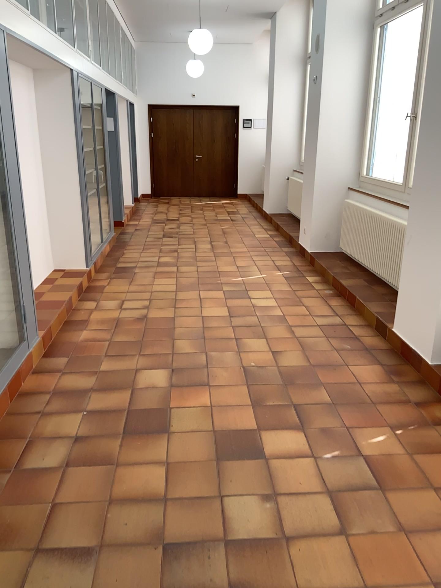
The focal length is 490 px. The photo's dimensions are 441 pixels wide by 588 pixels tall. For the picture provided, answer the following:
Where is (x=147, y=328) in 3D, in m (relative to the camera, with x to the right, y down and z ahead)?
(-0.60, 0.34, 4.06)

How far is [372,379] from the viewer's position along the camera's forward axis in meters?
3.30

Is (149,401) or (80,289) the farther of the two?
(80,289)

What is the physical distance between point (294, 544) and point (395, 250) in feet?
9.88

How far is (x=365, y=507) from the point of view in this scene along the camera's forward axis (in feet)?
7.11

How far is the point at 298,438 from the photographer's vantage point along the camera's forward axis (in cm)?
264

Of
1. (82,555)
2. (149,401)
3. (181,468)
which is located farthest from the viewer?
(149,401)

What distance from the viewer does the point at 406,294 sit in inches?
144

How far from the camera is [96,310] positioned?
4414mm

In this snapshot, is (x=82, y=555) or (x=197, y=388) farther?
(x=197, y=388)

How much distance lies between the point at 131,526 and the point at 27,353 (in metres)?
1.63

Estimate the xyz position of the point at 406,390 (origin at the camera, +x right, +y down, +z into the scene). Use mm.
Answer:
(1207, 665, 3172)

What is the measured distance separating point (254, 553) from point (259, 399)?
1.16 metres

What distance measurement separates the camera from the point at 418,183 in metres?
3.38

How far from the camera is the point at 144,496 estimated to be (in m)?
2.21

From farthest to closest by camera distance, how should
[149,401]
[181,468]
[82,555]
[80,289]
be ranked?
[80,289]
[149,401]
[181,468]
[82,555]

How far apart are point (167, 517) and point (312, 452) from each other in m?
0.83

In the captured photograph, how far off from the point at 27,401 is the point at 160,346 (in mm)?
1072

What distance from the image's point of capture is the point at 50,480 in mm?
2305

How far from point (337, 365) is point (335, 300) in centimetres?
137

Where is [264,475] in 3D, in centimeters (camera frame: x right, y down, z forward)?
(21, 90, 236)

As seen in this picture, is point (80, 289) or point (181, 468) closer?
point (181, 468)

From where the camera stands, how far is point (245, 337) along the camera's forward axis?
3.91 meters
